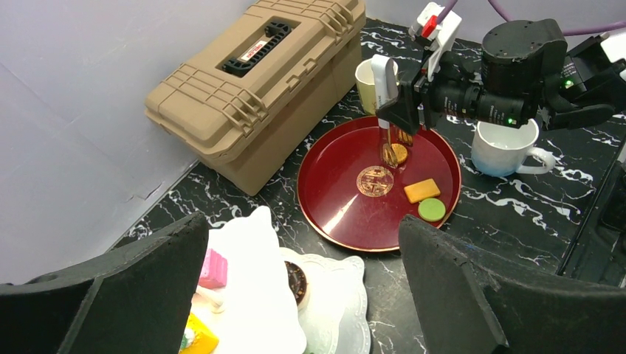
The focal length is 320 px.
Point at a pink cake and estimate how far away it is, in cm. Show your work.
Position in the image: (213, 269)
Edge pixels: (210, 289), (220, 255)
Apparent size = √((220 − 210)² + (289 − 255)²) = 35 px
True size ≈ 3.3 cm
Distance = focal length × true size / apparent size = 320 × 3.3 / 35 = 30.2 cm
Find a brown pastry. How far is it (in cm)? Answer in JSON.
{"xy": [298, 282], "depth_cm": 39.1}
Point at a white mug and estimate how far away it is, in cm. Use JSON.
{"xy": [505, 147], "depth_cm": 52.8}
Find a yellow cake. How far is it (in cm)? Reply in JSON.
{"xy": [195, 340], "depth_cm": 25.8}
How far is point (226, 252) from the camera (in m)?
0.327
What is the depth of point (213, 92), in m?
0.546
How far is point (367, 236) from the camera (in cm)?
56.0
